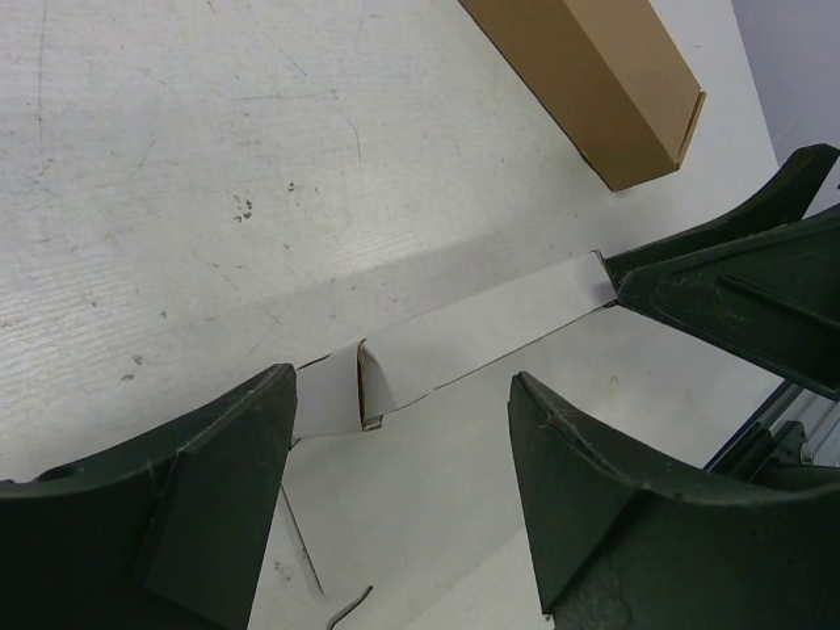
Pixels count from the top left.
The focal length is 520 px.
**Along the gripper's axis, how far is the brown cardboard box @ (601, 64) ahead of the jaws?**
0.237 meters.

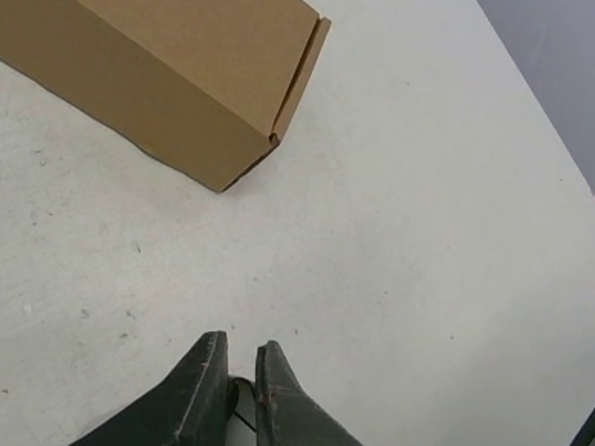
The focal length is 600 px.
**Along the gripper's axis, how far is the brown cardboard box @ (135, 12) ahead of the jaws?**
0.143 meters.

